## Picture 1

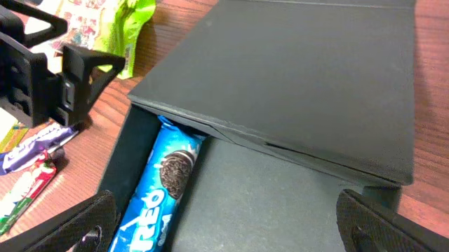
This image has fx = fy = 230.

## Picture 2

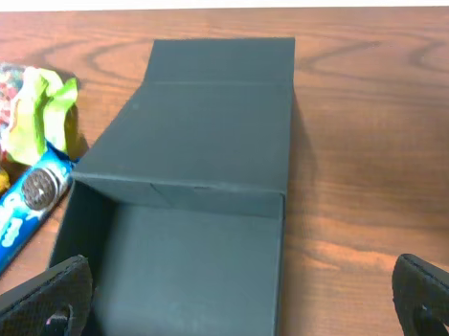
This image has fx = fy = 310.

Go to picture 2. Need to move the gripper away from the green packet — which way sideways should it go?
right
